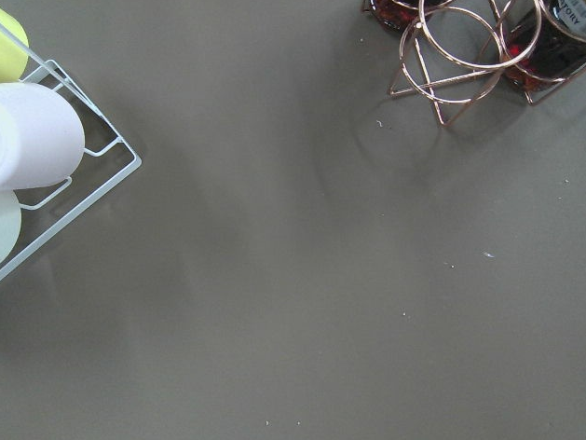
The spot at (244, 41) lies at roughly 0.42m from the camera.
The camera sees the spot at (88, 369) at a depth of 0.38m.
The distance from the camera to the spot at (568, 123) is 0.41m.
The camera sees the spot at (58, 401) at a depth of 0.37m.
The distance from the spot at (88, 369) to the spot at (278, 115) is 0.28m.
